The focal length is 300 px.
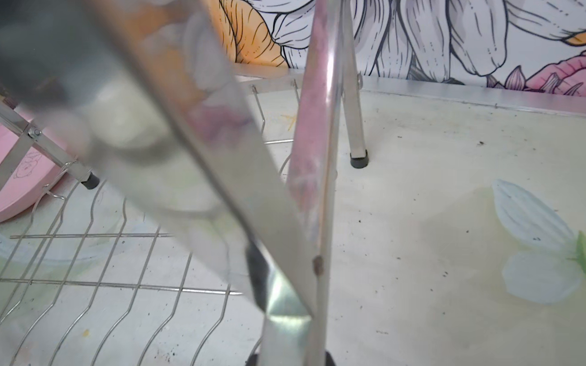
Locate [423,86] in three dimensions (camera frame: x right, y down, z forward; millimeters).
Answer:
(133, -91, 312)

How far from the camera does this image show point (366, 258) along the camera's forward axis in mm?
224

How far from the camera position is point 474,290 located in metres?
0.20

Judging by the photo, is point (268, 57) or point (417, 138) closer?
point (417, 138)

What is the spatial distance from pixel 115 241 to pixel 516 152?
0.37 metres

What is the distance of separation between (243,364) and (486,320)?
16.0 centimetres

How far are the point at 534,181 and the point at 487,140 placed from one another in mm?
46

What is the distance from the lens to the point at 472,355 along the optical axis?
0.18 metres

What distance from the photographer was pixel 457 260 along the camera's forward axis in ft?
0.68

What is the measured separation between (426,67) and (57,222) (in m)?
0.43

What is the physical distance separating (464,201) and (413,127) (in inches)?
3.18

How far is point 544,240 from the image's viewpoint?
201 millimetres

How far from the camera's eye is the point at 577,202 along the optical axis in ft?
0.69

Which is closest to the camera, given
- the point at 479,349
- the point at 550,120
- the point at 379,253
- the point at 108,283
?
the point at 479,349

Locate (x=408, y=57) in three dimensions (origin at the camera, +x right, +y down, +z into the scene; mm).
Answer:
(120, -121, 320)

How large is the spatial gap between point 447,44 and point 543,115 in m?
0.10

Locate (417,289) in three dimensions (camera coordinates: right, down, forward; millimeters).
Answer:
(85, 69, 203)

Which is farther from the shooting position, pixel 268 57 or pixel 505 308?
pixel 268 57

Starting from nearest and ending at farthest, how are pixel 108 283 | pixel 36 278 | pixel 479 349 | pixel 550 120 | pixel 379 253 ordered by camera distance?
1. pixel 479 349
2. pixel 379 253
3. pixel 550 120
4. pixel 108 283
5. pixel 36 278

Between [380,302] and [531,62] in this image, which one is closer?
[380,302]

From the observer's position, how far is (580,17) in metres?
0.23

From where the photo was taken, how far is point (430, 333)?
188mm

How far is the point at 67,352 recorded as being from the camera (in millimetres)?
243
